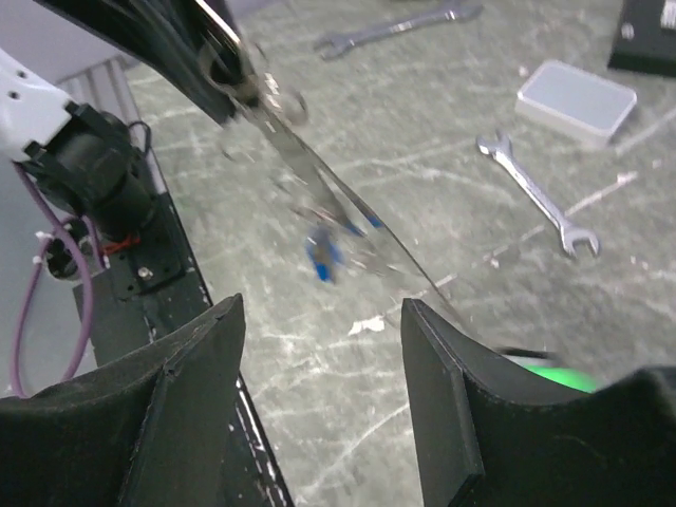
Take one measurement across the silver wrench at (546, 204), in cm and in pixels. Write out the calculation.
Physical size ≈ 14.0 cm
Edge pixels: (491, 142), (579, 242)
Size in the image = √((579 − 491)² + (242 − 142)²) = 133 px
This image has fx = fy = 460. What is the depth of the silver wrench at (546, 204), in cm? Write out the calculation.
Distance from the camera = focal length × physical size ÷ size in the image = 460 × 14.0 ÷ 133 = 48.4 cm
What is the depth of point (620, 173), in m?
0.46
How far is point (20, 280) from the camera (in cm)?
49.6
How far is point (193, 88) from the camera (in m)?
0.14
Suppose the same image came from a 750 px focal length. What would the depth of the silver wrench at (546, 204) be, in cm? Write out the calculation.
Distance from the camera = focal length × physical size ÷ size in the image = 750 × 14.0 ÷ 133 = 78.9 cm
